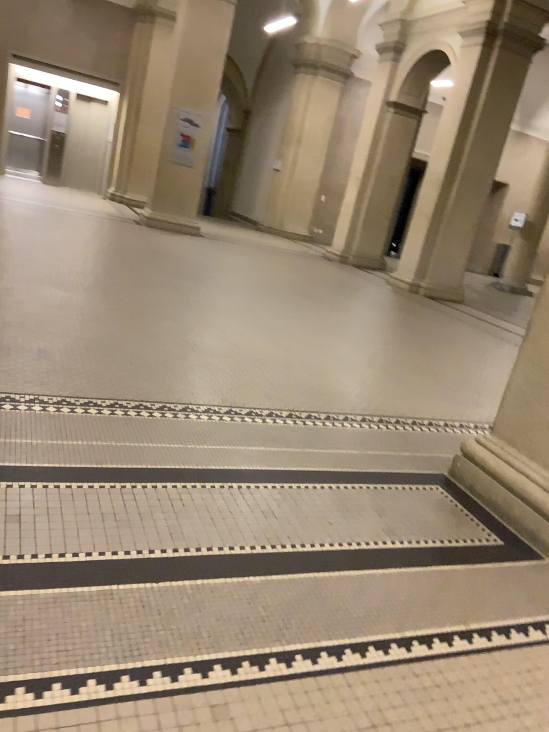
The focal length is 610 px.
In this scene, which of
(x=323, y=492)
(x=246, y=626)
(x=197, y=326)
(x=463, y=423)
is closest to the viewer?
(x=246, y=626)

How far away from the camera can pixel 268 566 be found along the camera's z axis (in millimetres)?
2066

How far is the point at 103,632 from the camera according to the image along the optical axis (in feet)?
5.29

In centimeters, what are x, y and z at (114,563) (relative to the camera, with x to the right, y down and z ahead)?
(-49, 63, 188)

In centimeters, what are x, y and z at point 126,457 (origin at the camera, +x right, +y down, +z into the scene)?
(-62, 42, 258)

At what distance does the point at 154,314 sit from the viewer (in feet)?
15.9

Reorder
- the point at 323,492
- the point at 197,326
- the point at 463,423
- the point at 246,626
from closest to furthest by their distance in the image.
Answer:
1. the point at 246,626
2. the point at 323,492
3. the point at 463,423
4. the point at 197,326

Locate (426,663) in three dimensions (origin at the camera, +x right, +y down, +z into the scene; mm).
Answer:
(447, 895, 1786)

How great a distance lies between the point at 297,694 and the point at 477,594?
35.7 inches

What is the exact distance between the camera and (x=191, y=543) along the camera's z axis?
2086mm

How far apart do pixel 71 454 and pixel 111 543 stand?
2.06 feet

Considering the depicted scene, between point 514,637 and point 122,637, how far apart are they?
1243 mm

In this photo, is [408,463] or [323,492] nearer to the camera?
[323,492]

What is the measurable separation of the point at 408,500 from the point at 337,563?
2.45 ft

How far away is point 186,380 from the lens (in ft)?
12.0

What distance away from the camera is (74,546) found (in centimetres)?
192

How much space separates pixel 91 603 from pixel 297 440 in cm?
162

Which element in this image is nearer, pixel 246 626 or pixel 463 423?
pixel 246 626

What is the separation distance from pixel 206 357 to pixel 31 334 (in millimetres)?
1117

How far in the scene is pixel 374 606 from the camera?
78.2 inches

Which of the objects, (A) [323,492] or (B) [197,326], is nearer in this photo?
(A) [323,492]

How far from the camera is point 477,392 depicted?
4.84 metres

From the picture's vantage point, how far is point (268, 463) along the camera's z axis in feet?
9.35
